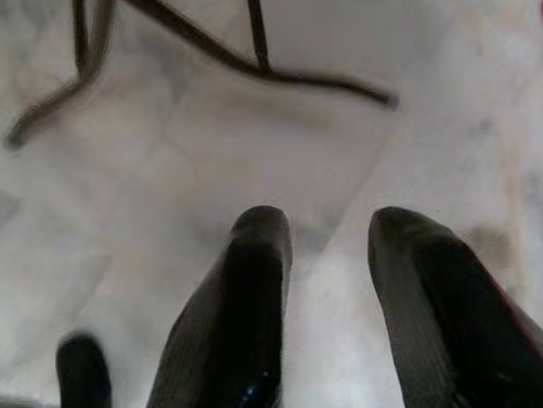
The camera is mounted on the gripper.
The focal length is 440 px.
Input: Distance of point (44, 288) from the lens?
Output: approx. 67.1 centimetres
Input: Point (374, 167) to point (22, 93), how far?
Output: approx. 62.4 centimetres
Input: How far away does point (374, 167) sit from the point where this was shot?
Output: approx. 69.3 centimetres
Input: Say the depth of point (146, 297).
Output: approx. 66.2 centimetres
Input: Tell me if point (350, 298) is beyond 87 centimetres from the camera. Reply YES or NO.
Output: NO
Input: dist point (44, 288) to point (75, 318)?
Output: approx. 6.9 centimetres
